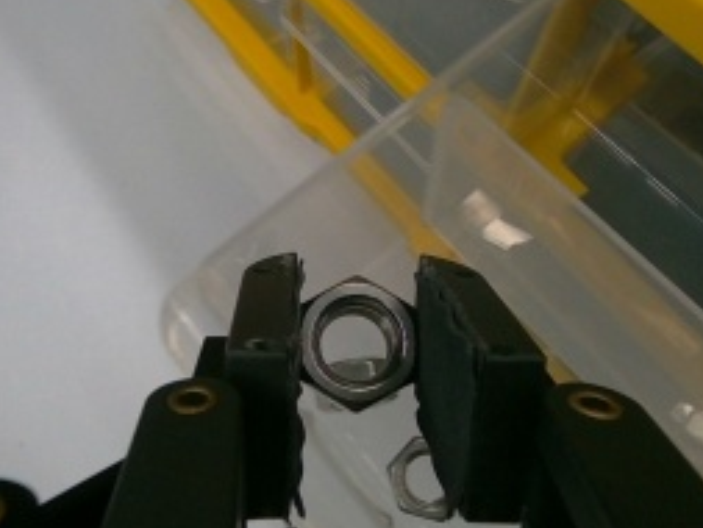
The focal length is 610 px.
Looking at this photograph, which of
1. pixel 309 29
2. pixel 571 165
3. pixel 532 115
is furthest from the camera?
pixel 309 29

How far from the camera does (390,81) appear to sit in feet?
0.759

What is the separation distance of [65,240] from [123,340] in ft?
0.234

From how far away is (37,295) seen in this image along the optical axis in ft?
1.049

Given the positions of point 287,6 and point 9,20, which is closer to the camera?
point 287,6

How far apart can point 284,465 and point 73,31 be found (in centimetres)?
39.2

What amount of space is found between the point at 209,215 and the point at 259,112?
0.071 meters

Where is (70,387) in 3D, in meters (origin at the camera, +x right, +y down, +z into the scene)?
(-0.146, 0.065, 0.302)

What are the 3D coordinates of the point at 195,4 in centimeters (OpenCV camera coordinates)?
(-9.5, -15.9, 36.0)

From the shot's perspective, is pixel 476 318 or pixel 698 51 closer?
pixel 476 318

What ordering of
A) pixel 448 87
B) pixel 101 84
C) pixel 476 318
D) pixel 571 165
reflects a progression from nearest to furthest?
pixel 476 318, pixel 448 87, pixel 571 165, pixel 101 84

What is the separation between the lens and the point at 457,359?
0.084m

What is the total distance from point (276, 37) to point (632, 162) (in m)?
0.195

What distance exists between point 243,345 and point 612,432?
44 mm

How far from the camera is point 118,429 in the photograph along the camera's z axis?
0.295 meters

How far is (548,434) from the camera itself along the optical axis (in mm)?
73

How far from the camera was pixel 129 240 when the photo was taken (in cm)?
33.0

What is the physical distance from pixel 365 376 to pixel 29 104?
0.348m

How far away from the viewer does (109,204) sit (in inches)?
13.29

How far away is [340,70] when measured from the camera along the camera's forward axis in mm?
253

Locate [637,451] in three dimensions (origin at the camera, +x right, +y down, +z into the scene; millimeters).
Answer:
(29, 19, 65)

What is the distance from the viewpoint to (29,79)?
36.9 cm

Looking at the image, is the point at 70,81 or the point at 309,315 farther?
the point at 70,81
